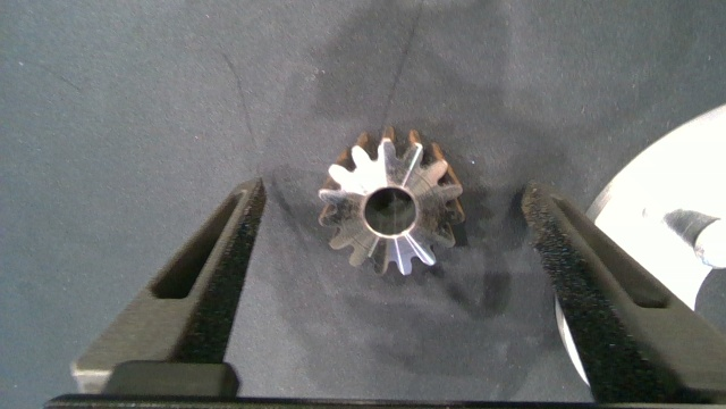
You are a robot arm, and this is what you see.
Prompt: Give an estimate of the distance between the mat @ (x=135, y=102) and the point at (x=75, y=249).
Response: roughly 7.1cm

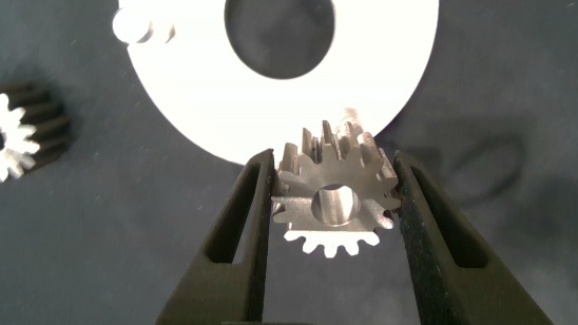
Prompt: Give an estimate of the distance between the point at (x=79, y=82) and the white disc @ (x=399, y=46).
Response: roughly 15.3cm

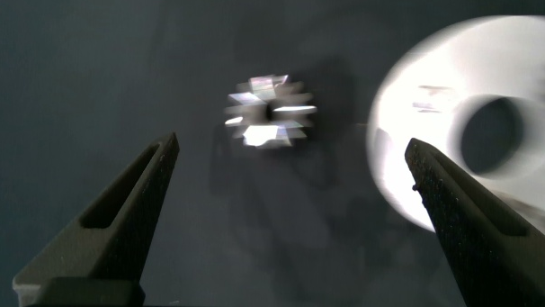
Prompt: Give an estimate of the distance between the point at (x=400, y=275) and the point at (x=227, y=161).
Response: roughly 15.0cm

